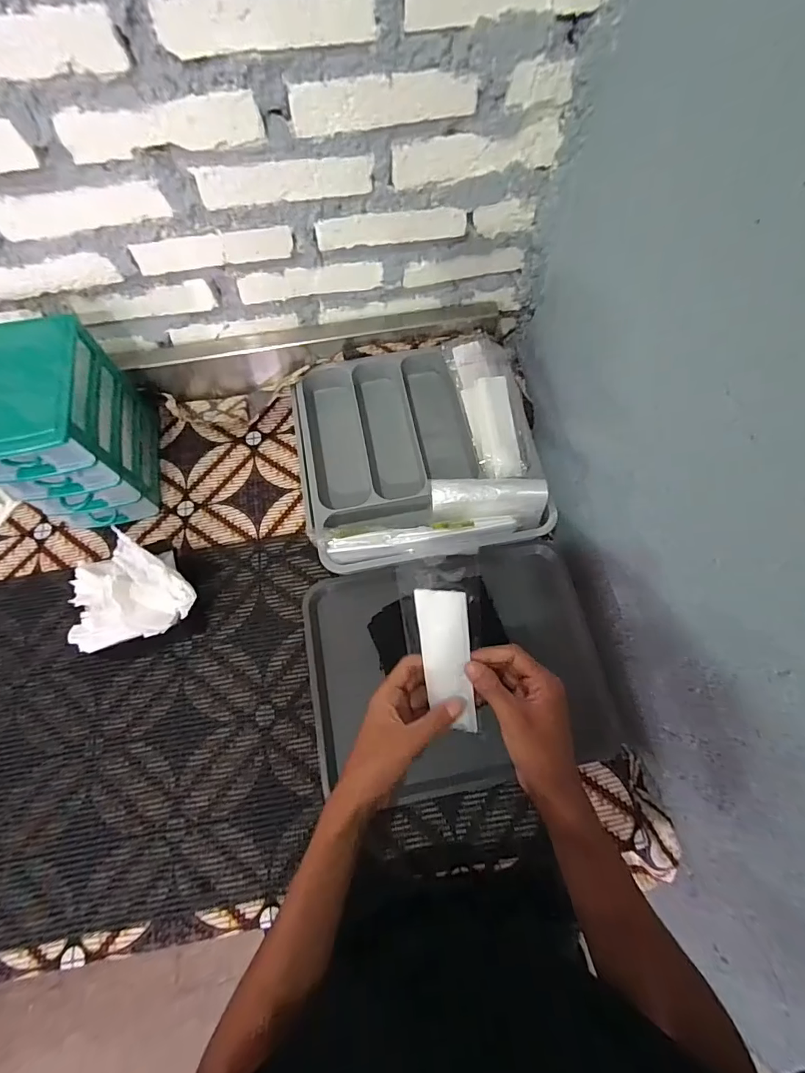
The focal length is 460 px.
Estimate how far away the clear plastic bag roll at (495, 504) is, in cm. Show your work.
Edge pixels: (431, 503), (547, 503)
True size ≈ 15.7 cm
Apparent size = 547 - 431 = 116 px
Distance = focal length · true size / apparent size = 460 · 15.7 / 116 = 62.3 cm
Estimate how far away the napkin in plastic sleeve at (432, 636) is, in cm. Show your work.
Edge pixels: (438, 559), (455, 729)
True size ≈ 14.9 cm
Apparent size = √((455 - 438)² + (729 - 559)²) = 171 px
Distance = focal length · true size / apparent size = 460 · 14.9 / 171 = 40.1 cm
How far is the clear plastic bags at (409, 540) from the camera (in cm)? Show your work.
Edge pixels: (326, 553), (517, 524)
True size ≈ 25.2 cm
Apparent size = √((517 - 326)² + (553 - 524)²) = 193 px
Distance = focal length · true size / apparent size = 460 · 25.2 / 193 = 60.1 cm
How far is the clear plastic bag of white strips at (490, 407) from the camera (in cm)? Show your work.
Edge pixels: (470, 337), (515, 477)
True size ≈ 21.9 cm
Apparent size = √((515 - 470)² + (477 - 337)²) = 147 px
Distance = focal length · true size / apparent size = 460 · 21.9 / 147 = 68.5 cm
